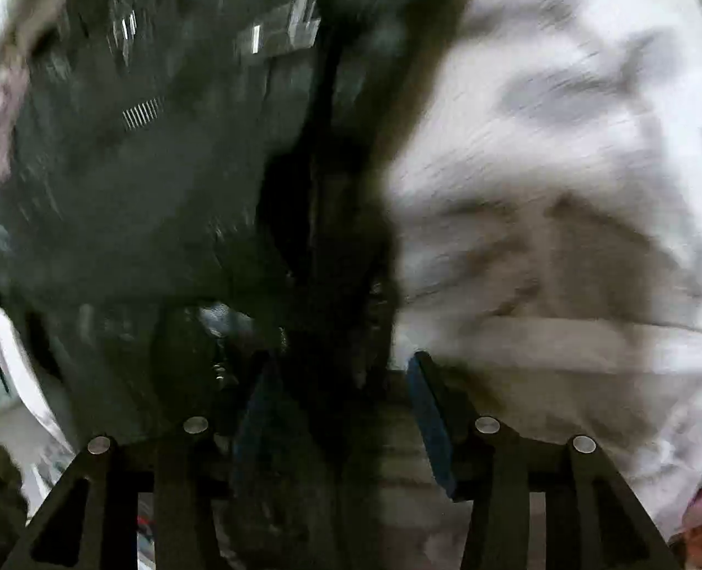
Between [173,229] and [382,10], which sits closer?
[382,10]

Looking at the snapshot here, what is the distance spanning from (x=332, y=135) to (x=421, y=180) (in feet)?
0.116

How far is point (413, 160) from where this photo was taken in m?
0.106

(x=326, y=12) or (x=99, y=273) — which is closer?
(x=326, y=12)

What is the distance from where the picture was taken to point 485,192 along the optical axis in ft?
0.333

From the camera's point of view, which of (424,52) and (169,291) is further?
(169,291)

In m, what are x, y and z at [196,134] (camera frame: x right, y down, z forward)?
(-0.066, -0.064, 0.124)

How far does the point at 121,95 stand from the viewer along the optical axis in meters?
0.126

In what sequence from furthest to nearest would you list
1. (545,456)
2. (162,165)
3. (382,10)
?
1. (162,165)
2. (382,10)
3. (545,456)

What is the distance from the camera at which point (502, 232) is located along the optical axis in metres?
0.103

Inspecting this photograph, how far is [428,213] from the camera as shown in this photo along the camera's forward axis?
0.108 metres

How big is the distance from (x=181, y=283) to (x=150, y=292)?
2.2cm

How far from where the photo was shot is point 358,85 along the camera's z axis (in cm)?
10.5

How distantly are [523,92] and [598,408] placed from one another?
0.380 ft

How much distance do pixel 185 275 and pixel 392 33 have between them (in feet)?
0.427

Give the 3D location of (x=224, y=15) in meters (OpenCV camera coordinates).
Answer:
(-0.057, -0.122, 0.110)

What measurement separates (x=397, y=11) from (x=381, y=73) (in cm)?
2.8

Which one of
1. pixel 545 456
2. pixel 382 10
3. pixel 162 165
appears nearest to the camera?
pixel 545 456

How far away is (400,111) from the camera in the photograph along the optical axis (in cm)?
10.4

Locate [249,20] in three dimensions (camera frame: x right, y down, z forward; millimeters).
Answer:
(-43, -113, 108)

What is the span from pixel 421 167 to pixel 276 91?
6.4cm

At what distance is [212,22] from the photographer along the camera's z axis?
0.111 metres

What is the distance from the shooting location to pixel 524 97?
9.1 cm
